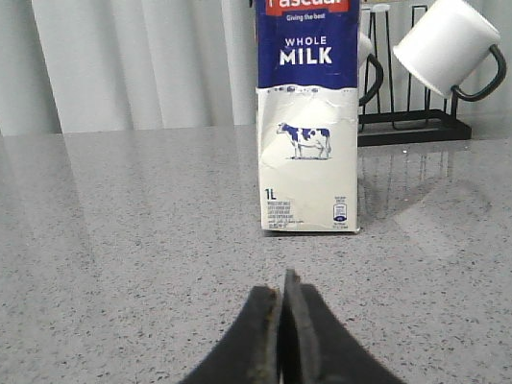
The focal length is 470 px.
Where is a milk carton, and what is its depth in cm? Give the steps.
Location: (308, 37)
Endpoints: (257, 115), (356, 115)
Size in pixels = 356 − 257 = 99 px
Actual size ≈ 7.0 cm
Depth = focal length × actual size / size in pixels = 470 × 7.0 / 99 = 33.2 cm
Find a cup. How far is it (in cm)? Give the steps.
Location: (451, 38)
Endpoints: (419, 20), (495, 88)
Size in pixels = √((495 − 419)² + (88 − 20)²) = 102 px
Actual size ≈ 11.6 cm
Depth = focal length × actual size / size in pixels = 470 × 11.6 / 102 = 53.5 cm
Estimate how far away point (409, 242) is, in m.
0.349
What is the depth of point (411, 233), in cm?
36.2
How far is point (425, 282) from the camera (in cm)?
29.6
